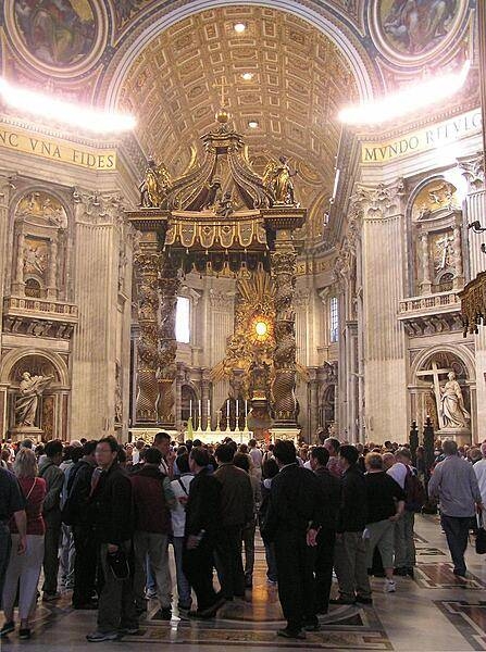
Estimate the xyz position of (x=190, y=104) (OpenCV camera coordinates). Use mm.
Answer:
(-1749, -7413, 24531)

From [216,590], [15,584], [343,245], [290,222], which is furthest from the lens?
[343,245]

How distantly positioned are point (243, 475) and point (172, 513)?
651mm

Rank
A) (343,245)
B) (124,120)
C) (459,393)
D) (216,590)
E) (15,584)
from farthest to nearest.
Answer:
(343,245) → (124,120) → (459,393) → (216,590) → (15,584)

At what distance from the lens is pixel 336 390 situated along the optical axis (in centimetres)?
2852

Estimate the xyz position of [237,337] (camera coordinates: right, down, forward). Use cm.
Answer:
(-22, 47, 3023)

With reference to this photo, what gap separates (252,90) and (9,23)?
883cm

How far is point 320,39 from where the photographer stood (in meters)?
20.9

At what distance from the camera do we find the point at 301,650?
15.5 feet

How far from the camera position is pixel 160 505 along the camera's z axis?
5539mm

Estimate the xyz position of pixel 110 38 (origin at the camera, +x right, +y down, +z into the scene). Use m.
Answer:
(-3.64, -7.90, 20.11)

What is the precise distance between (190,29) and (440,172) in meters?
8.64

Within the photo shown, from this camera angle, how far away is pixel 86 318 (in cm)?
1897

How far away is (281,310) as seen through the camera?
45.7 feet

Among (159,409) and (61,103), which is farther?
(61,103)

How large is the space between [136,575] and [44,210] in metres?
14.9

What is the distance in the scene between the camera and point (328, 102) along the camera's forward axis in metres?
23.2

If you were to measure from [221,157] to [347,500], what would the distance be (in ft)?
33.8

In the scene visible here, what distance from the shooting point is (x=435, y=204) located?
18312 mm

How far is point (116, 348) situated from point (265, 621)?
49.1 feet

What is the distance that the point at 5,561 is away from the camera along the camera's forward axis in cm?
464

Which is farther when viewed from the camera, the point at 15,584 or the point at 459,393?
the point at 459,393

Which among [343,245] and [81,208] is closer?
[81,208]
